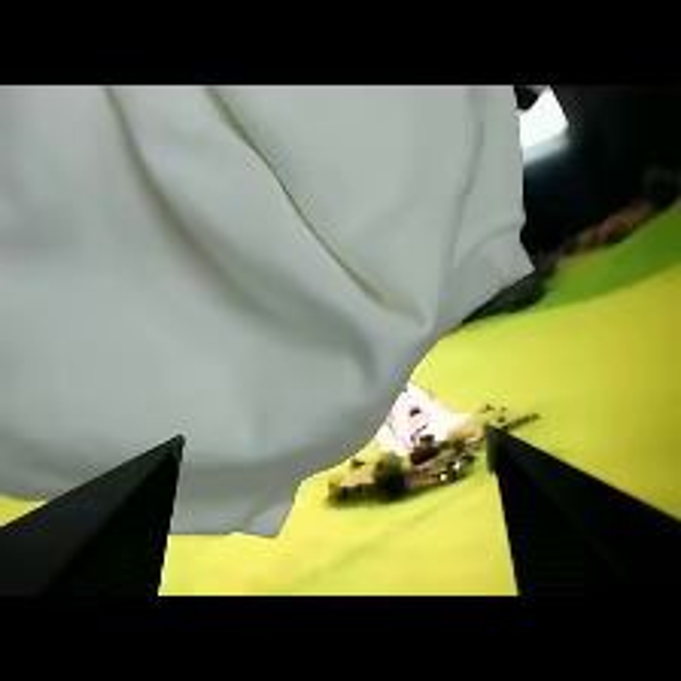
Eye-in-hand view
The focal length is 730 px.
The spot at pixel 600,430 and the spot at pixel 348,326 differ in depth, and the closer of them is the spot at pixel 348,326.
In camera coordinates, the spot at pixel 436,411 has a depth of 28.8 cm.
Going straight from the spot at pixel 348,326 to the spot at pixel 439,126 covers 9.4 cm.
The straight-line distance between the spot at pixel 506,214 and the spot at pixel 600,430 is 10.3 cm.
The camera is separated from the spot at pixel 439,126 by 29.6 cm.
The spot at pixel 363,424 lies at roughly 26.6 cm from the camera.
